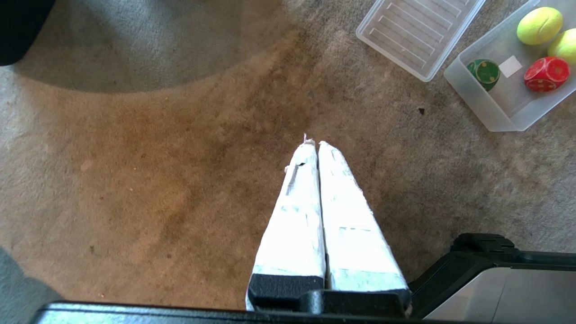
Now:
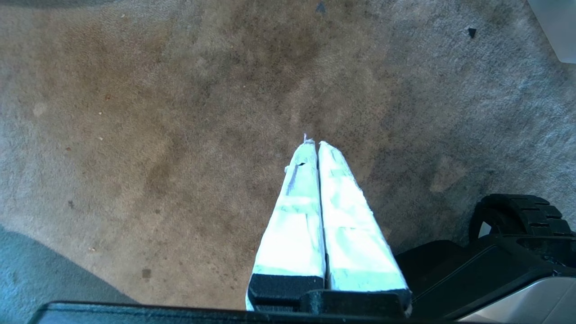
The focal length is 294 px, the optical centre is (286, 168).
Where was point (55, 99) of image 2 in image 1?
[100, 158]
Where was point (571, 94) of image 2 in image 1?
[504, 155]
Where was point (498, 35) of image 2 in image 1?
[441, 113]
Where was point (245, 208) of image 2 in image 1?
[248, 252]
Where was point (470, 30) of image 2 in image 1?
[420, 109]
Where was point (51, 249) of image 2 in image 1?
[62, 296]
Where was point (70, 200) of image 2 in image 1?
[92, 245]
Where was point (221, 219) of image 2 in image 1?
[226, 264]
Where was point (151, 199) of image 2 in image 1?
[165, 244]
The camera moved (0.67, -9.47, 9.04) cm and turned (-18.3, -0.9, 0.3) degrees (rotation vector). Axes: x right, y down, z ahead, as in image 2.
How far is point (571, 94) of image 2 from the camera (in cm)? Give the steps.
In image 1: (504, 155)
Lens distortion: small
With the camera's turn undone = (504, 155) rotated by (18.3, 0.9, -0.3) degrees = (527, 54)
Parallax in x = 527 - 571 = -44 px
Pixels from centre = 527 - 286 = 241 px
Depth = (focal length × move right - pixels from centre × move ahead) / parallax = (294 × 0.67 - 241 × 9.04) / (-44) = (196.98 - 2178.64) / (-44) = -1981.66 / (-44) = 45.0 cm
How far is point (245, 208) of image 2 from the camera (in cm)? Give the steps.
In image 1: (248, 252)
Lens distortion: small
With the camera's turn undone = (248, 252) rotated by (18.3, 0.9, -0.3) degrees = (254, 156)
Parallax in y = 156 - 208 = -52 px
Pixels from centre = 156 - 168 = -12 px
Depth = (focal length × move down - pixels from centre × move ahead) / parallax = (294 × (-9.47) - (-12) × 9.04) / (-52) = (-2784.18 - (-108.48)) / (-52) = -2675.7 / (-52) = 51.5 cm
